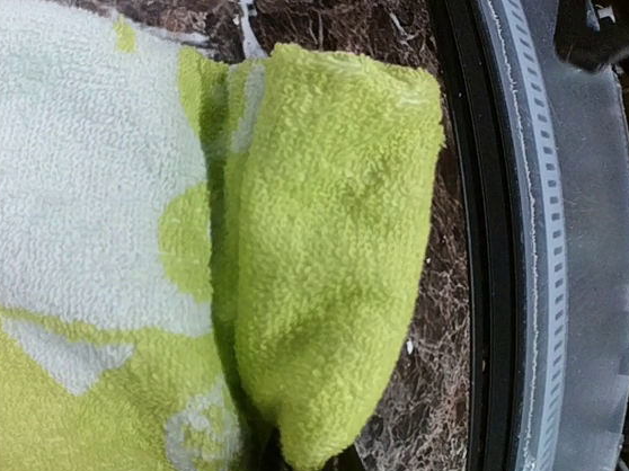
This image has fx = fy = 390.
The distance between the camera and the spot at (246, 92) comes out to 8.3 cm.
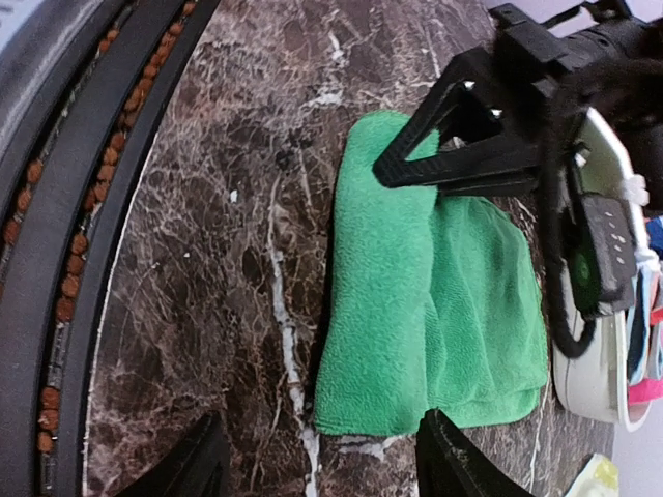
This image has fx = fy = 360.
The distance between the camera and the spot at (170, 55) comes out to 14.7 cm.
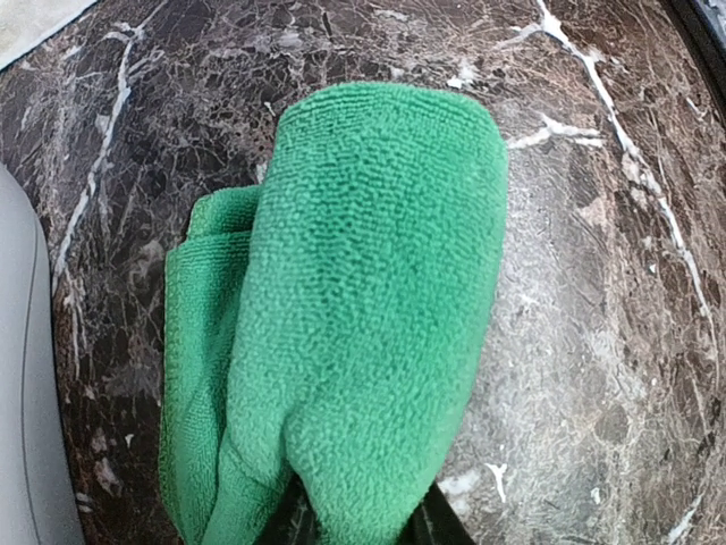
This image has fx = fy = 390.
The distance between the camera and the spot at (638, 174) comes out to 13.8 cm.
